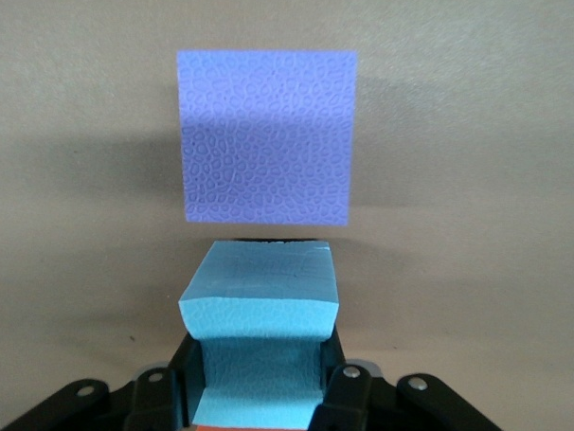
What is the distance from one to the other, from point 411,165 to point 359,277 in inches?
2.51

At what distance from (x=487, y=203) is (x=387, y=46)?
0.090 m

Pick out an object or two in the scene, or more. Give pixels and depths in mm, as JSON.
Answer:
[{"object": "blue block", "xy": [260, 299], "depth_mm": 138}]

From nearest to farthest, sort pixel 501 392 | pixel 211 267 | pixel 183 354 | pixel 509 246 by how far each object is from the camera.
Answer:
1. pixel 183 354
2. pixel 211 267
3. pixel 509 246
4. pixel 501 392

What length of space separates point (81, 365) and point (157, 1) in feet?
0.676

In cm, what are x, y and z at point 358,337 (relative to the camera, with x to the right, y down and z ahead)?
(4.0, 6.8, 20.5)

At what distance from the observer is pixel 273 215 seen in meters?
0.129

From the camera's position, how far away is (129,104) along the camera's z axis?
0.179 meters

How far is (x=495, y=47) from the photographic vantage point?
0.163 meters

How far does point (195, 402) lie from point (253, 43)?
15.5 centimetres

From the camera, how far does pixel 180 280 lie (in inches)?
7.94

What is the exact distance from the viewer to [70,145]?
18.6 centimetres

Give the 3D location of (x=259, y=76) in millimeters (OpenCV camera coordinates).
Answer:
(-9, -44, 114)

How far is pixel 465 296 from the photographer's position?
195 millimetres

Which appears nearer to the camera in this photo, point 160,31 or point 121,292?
point 160,31

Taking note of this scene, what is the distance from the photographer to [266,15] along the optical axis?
0.165 m

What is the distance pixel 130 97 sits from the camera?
17.8cm

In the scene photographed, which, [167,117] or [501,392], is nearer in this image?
[167,117]
